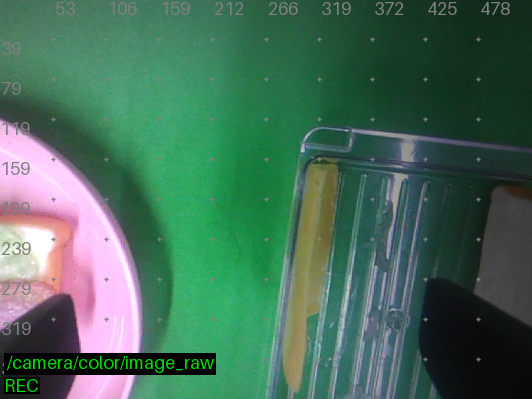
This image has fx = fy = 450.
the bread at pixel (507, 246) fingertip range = 0.157 m
